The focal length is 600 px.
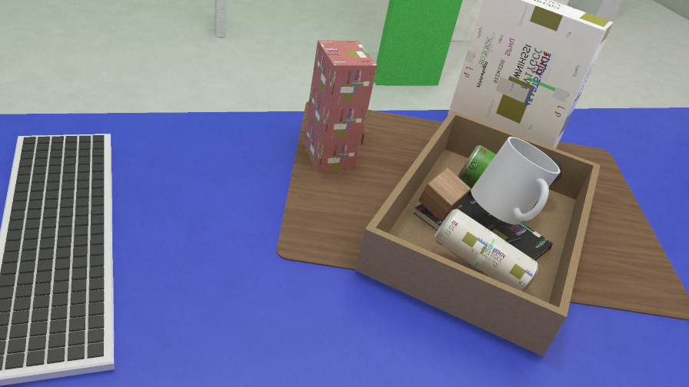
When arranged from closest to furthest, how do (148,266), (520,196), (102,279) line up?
(102,279)
(148,266)
(520,196)

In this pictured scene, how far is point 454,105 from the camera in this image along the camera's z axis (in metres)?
1.152

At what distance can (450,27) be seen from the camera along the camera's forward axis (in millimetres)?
2497

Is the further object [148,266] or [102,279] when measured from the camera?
[148,266]

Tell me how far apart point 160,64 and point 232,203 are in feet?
5.674

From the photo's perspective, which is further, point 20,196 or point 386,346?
point 20,196

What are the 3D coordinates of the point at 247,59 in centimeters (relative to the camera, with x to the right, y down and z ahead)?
(-41.6, -57.4, 257.4)

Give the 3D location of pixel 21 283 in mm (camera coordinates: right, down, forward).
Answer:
(-367, 103, 685)

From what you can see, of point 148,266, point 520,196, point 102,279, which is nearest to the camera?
point 102,279

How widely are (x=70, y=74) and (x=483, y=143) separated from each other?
5.838 ft

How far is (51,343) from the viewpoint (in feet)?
2.069

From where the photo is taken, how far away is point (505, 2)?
1010mm

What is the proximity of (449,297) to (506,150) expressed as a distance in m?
0.220

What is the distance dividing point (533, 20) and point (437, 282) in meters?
0.506

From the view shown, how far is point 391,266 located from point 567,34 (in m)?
0.505

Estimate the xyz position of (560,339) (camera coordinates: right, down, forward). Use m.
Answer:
(0.278, 0.188, 0.775)

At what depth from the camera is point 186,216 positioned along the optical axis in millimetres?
841

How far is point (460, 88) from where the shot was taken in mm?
1128

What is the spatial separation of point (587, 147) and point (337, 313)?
0.693 meters

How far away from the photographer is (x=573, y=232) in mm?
875

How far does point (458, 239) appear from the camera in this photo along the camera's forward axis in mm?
783

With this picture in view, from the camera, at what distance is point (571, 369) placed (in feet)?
2.423

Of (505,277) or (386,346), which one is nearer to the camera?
(386,346)
